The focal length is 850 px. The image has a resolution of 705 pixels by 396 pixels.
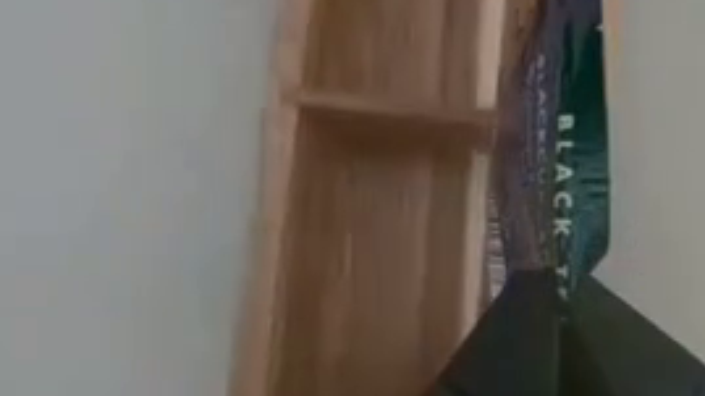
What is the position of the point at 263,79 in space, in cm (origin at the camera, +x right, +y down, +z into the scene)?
(-2.4, -3.3, 24.4)

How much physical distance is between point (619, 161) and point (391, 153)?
2.60 inches

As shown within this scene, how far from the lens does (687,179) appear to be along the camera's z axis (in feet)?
0.773

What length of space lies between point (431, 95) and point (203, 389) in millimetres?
99

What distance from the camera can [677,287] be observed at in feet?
0.763

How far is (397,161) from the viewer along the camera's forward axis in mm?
231

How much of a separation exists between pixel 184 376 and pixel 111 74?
85 millimetres

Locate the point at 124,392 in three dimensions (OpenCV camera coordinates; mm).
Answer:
(-59, 51, 236)

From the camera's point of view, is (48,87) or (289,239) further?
(48,87)

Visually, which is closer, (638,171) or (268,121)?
(268,121)

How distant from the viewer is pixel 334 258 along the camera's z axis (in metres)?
0.229

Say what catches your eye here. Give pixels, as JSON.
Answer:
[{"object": "wooden box", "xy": [423, 82]}]

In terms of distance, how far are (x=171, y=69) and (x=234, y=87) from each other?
1.8cm

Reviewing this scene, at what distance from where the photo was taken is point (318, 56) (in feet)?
0.661

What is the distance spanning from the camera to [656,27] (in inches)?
9.48

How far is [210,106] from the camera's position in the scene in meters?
0.243

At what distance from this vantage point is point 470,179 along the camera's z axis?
23.0cm

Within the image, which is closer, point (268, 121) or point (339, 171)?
point (268, 121)
